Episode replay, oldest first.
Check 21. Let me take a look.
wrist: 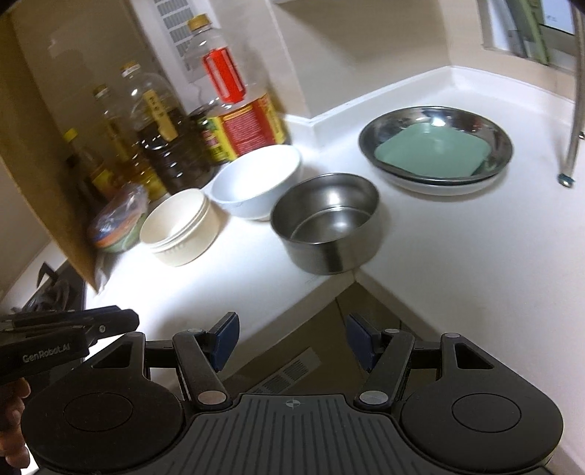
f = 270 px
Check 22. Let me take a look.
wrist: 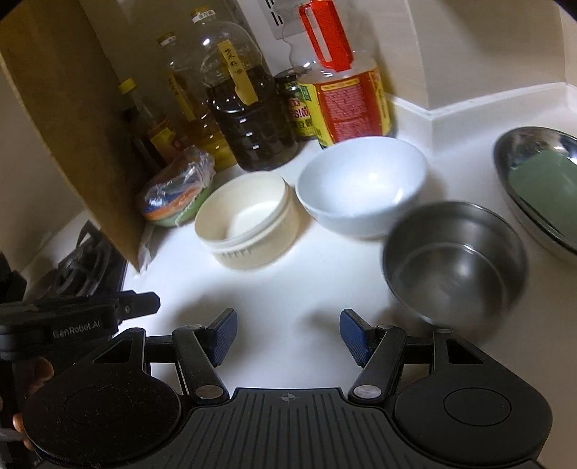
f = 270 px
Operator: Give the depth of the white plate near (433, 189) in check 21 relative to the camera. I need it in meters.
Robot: 0.276m
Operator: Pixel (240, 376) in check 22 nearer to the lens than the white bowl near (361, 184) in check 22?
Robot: yes
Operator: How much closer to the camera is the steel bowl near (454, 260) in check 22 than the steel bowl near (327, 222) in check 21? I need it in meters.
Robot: 0.123m
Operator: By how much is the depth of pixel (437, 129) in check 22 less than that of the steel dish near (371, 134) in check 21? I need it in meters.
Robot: 0.087m
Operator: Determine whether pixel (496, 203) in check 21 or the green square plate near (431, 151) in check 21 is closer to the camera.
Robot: pixel (496, 203) in check 21
